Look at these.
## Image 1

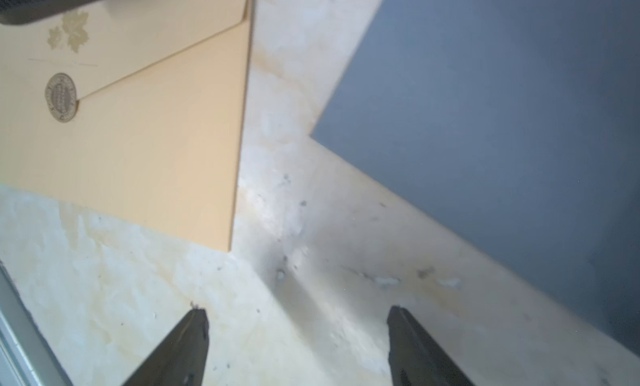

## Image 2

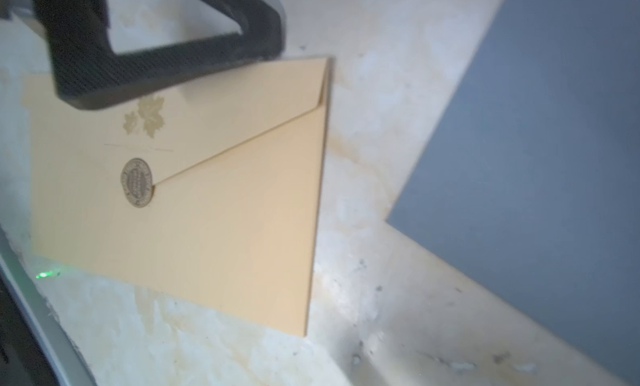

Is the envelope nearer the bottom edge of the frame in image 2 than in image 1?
yes
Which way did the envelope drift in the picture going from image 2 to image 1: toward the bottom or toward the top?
toward the top
